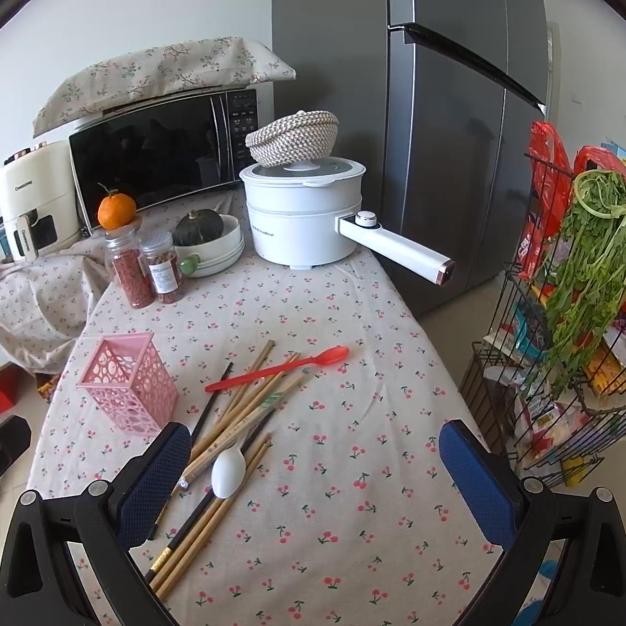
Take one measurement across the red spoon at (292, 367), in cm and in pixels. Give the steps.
Actual size: about 18.5 cm
Opposite edges: (209, 392), (349, 350)
Size in the image = sqrt((349 - 209)^2 + (392 - 350)^2) = 146 px
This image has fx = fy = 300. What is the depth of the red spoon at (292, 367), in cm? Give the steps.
Distance = focal length * actual size / size in the image = 300 * 18.5 / 146 = 38.0 cm
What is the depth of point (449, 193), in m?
0.614
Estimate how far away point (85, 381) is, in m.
0.240
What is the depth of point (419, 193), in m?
0.562
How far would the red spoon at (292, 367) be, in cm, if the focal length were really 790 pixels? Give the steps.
Distance = focal length * actual size / size in the image = 790 * 18.5 / 146 = 100.1 cm
